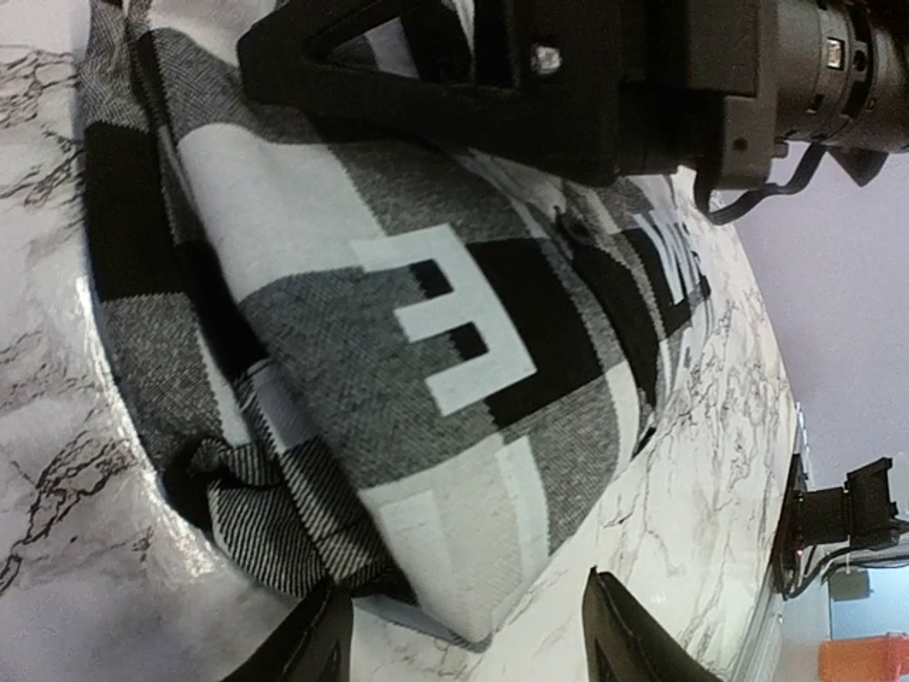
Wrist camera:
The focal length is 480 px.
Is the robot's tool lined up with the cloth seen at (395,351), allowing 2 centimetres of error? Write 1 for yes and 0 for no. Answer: 0
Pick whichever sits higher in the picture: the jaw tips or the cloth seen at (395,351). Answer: the cloth seen at (395,351)
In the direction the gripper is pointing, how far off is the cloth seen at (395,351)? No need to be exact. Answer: 2 centimetres
